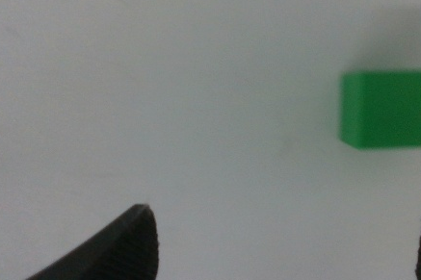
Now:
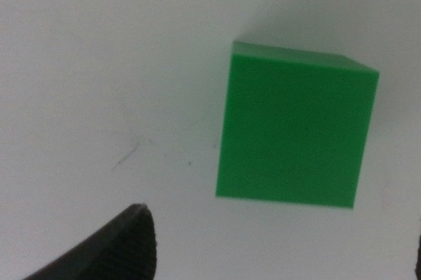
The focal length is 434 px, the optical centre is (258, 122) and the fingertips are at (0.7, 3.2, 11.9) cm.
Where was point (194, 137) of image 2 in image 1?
[322, 133]
